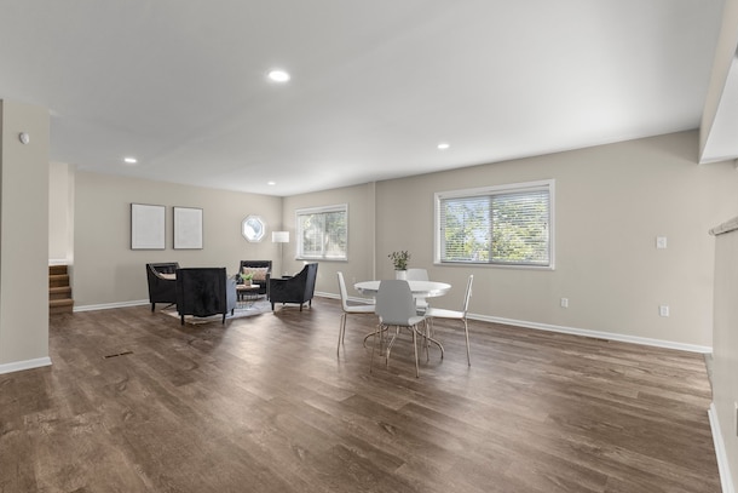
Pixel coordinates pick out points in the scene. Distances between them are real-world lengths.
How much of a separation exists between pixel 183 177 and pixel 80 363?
4203mm

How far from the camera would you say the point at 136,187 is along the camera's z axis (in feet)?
22.2

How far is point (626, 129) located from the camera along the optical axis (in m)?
3.86

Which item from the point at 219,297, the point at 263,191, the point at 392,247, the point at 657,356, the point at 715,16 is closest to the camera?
the point at 715,16

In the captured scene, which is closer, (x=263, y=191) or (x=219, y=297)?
(x=219, y=297)

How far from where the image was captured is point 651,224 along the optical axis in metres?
4.09

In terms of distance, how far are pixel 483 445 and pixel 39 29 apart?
3.68 m

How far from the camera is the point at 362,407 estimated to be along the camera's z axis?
8.16 ft

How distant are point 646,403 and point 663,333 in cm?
199

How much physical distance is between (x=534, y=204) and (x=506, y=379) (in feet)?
9.59

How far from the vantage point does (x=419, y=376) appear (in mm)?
3105

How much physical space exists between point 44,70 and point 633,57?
433cm

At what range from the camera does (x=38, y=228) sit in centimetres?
334

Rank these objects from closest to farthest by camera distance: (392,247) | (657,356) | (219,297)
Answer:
(657,356) → (219,297) → (392,247)

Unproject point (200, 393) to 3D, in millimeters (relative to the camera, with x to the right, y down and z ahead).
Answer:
(-1327, 1150, 2721)

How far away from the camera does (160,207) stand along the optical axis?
7.05 m

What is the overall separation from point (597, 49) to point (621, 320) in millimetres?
3362

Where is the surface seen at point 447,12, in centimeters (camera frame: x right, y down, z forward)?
(44, -132, 197)

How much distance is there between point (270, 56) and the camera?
2422 mm

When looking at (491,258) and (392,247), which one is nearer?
(491,258)

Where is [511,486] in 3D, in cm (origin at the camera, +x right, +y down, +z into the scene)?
(69, 116, 168)

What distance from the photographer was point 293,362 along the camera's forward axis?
3446mm

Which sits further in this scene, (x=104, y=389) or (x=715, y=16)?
(x=104, y=389)
